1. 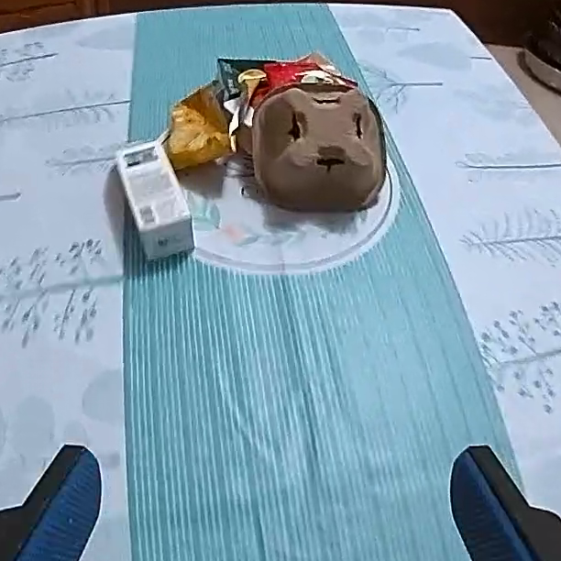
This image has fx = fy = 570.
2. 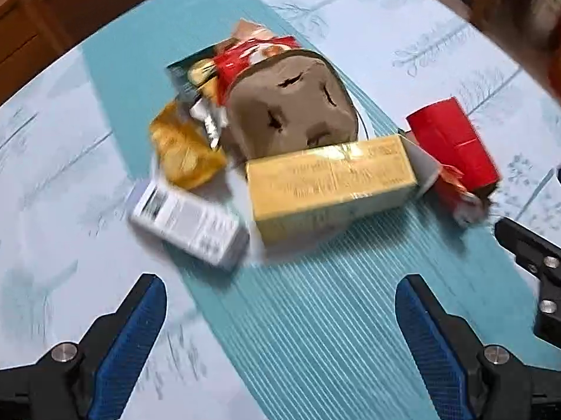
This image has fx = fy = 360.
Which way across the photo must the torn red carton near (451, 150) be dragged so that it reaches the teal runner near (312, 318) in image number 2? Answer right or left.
Left.
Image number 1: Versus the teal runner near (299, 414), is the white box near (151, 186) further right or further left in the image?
Left.
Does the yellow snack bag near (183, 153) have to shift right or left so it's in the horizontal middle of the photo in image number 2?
Right.
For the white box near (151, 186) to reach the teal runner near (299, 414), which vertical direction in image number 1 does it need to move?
Down.
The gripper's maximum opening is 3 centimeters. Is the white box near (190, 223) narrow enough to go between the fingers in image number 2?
No.
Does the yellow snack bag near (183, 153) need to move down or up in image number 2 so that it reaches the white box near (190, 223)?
Down.
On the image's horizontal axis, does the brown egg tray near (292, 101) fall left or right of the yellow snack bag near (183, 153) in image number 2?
Right.
